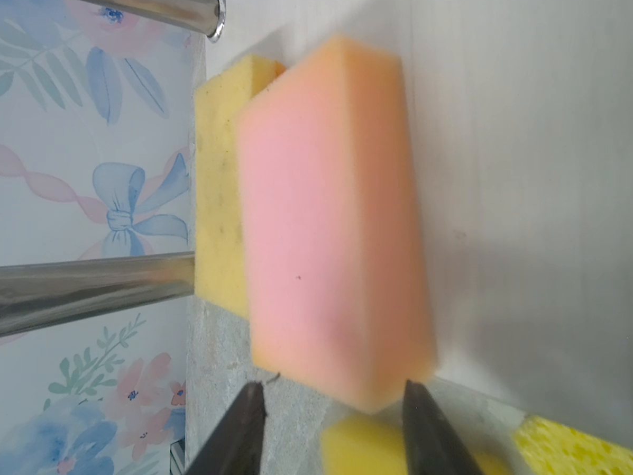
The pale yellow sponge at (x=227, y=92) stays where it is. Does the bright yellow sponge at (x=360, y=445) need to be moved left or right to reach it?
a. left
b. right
a.
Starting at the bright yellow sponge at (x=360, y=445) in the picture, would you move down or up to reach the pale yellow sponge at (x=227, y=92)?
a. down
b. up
b.
